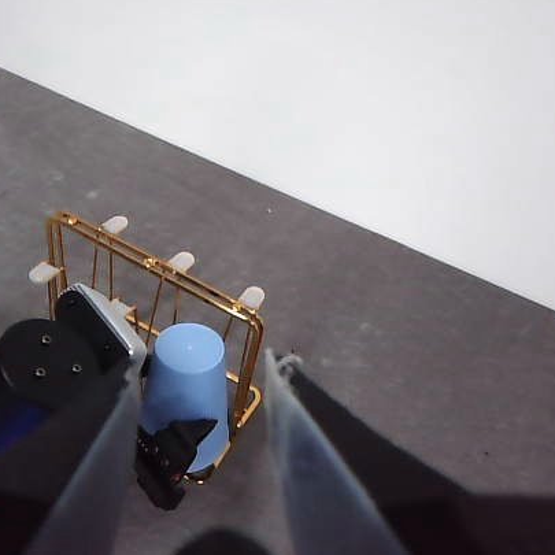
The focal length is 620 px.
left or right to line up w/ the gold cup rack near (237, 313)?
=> right
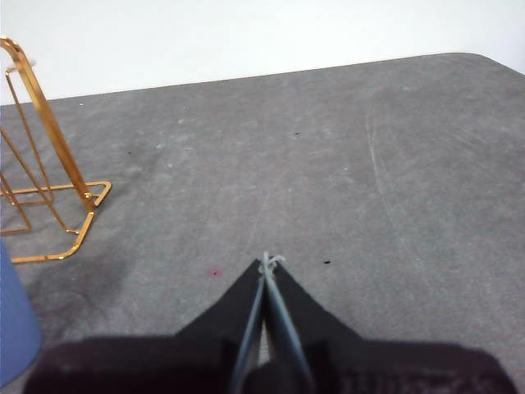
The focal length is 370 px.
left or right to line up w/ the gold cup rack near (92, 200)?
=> left
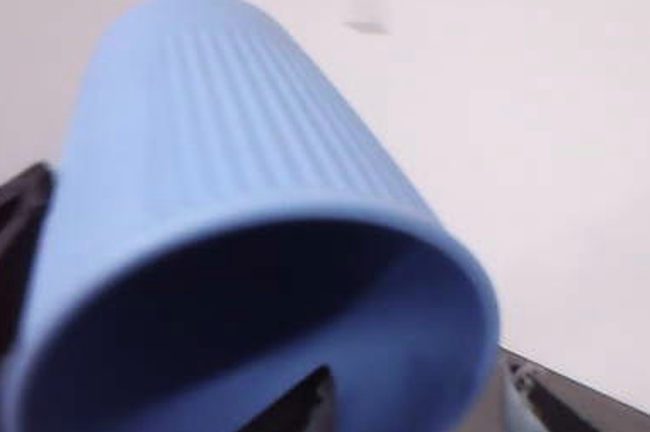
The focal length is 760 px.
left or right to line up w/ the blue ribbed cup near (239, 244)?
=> left
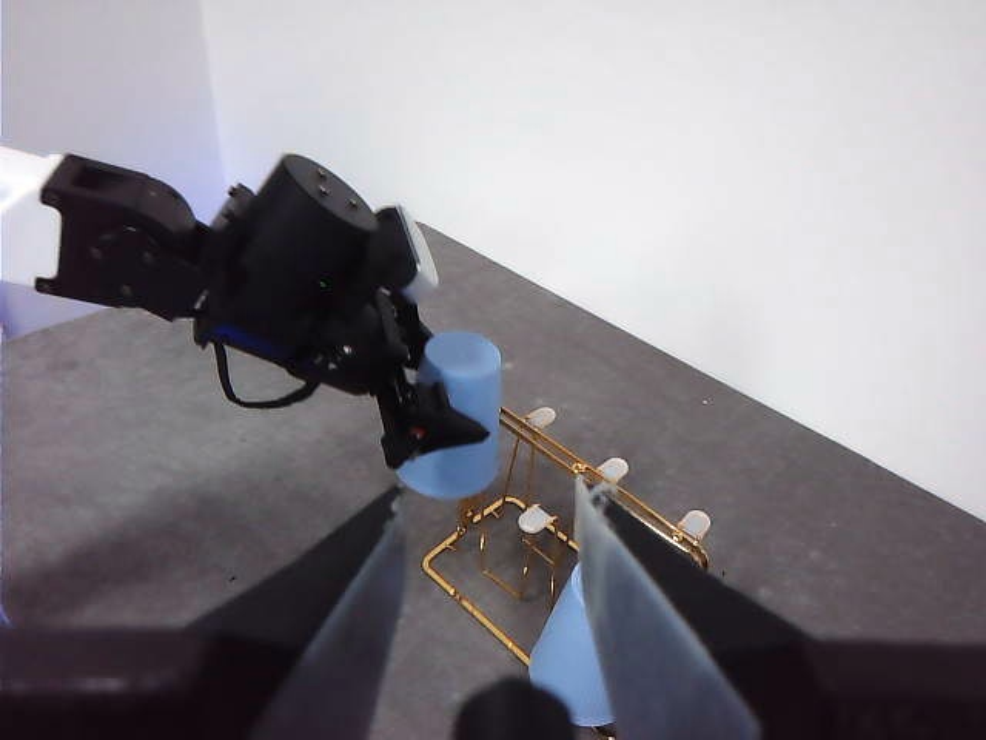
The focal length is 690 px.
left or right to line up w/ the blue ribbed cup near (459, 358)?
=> left
